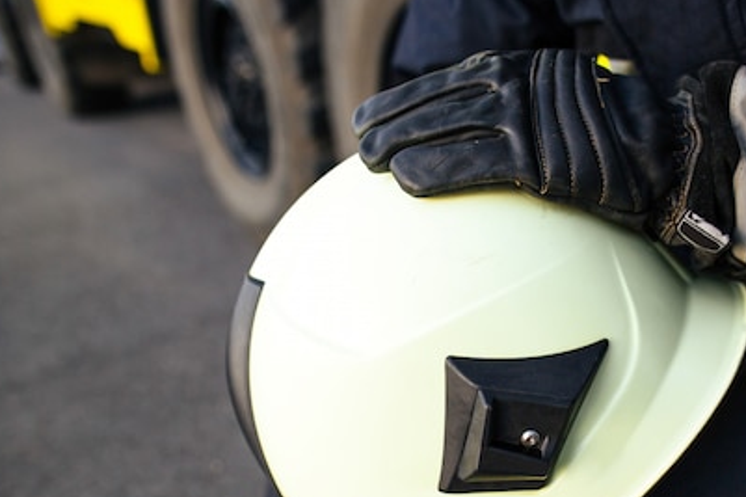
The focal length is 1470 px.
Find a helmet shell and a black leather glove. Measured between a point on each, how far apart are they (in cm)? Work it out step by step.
Helmet shell: at (469, 302), depth ≈ 83.1 cm
Black leather glove: at (668, 157), depth ≈ 84.3 cm
Difference across the image ≈ 14.1 cm
Depth difference = 84.3 - 83.1 = 1.2 cm
Distance = sqrt(difference across the image^2 + depth difference^2) = sqrt(14.1^2 + 1.2^2) = 14.2 cm
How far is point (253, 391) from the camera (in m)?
0.878
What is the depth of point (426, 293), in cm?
83.1
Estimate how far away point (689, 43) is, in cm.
91.1
